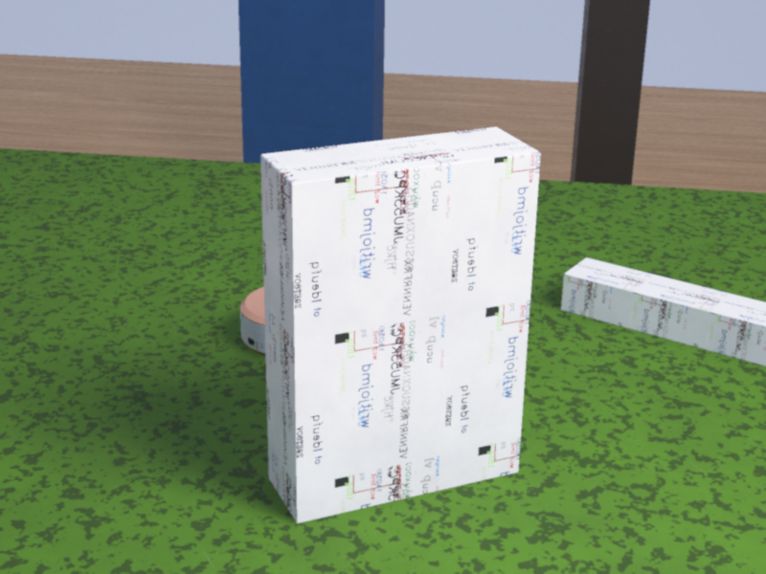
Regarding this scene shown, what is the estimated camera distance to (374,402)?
2.662 feet

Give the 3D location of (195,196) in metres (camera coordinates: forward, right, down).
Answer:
(1.392, -0.208, -0.101)

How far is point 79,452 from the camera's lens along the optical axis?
902 millimetres

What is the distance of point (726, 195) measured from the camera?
142.2 centimetres

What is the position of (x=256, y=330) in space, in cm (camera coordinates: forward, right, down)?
(103.4, -10.5, 3.6)

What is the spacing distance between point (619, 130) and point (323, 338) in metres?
1.866

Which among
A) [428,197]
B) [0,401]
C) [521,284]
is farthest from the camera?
[0,401]

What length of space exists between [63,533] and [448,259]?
305mm

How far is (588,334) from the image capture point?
1.090m

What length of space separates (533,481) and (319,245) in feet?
0.818

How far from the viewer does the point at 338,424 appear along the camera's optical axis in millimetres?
807

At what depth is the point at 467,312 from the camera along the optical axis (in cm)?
81.4

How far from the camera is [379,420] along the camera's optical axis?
81.9cm

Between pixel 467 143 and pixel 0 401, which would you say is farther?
pixel 0 401

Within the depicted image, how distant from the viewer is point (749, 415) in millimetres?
965

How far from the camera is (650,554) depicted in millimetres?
800

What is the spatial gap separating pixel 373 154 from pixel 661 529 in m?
0.311

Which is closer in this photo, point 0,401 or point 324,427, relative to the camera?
point 324,427

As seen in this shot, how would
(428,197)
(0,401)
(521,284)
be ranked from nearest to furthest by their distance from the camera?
(428,197) < (521,284) < (0,401)

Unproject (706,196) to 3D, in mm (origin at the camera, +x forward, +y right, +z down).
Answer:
(1418, 366, -102)

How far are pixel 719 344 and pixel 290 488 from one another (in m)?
0.423

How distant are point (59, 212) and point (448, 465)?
2.140 ft
